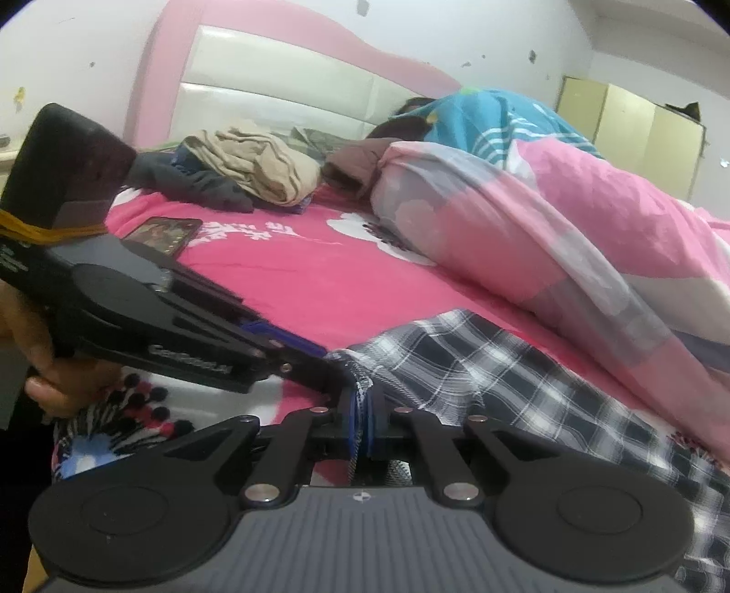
[request] Straight-line distance, the surface at (369, 361) to the surface at (544, 96)?
A: 231.3 cm B: 135.3 cm C: 79.2 cm D: 46.4 cm
[reply] A
[request] farther from camera: the surface at (186, 246) or the surface at (330, 151)?
A: the surface at (186, 246) B: the surface at (330, 151)
[reply] B
[request] I want to know how far the surface at (369, 361) is from the camera.
A: 21.9 cm B: 67.3 cm C: 12.5 cm D: 38.4 cm
[reply] A
[request] What's the spatial distance between the surface at (581, 322) and the surface at (607, 106)?
A: 206.2 cm B: 144.9 cm
[reply] A
[request] Say whether the surface at (481, 275) sits closer to the lens than the surface at (607, 106) does.
A: Yes B: No
[reply] A
[request] What's the range from the camera to the surface at (581, 322)?
A: 35.6 cm B: 58.3 cm
[reply] A
[request] Distance of the surface at (544, 96) from the lens?
A: 246.9 cm B: 106.9 cm C: 70.4 cm D: 162.5 cm
[reply] D
[request] Give an estimate of the distance between the surface at (330, 151) and the surface at (481, 275).
A: 63.1 cm B: 90.4 cm
[reply] A
